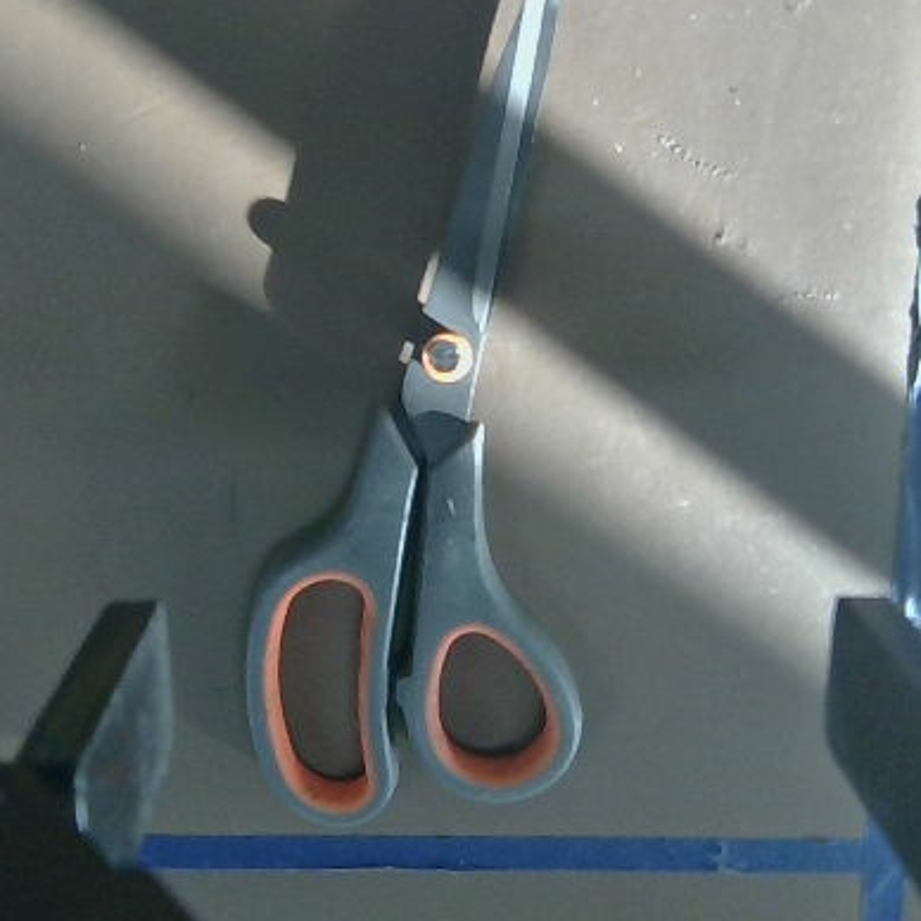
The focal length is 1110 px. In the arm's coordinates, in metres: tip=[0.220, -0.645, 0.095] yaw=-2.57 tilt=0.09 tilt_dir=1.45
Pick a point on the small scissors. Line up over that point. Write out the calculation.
Small scissors: pixel (437, 611)
Spot straight below the gripper: (502, 417)
Error right in the picture ≈ -0.014 m
Error up in the picture ≈ -0.041 m
Picture right, in the arm's axes = (cos(yaw), sin(yaw)) = (cos(-2.57), sin(-2.57)) = (-0.841, -0.541)
Picture up, in the arm's axes = (-sin(yaw), cos(yaw)) = (0.541, -0.841)
Move = error right · picture right + error up · picture up = -0.014 · (-0.841, -0.541) + (-0.041) · (0.541, -0.841) = (-0.010, 0.042) m
Goal = tip + move = (0.220, -0.645) + (-0.010, 0.042) = (0.210, -0.603) m
Distance to move = √((-0.010)² + 0.042²) = 0.043 m
Lined up to begin with (within 0.02 m)? 0.043 ≥ 0.02, so no
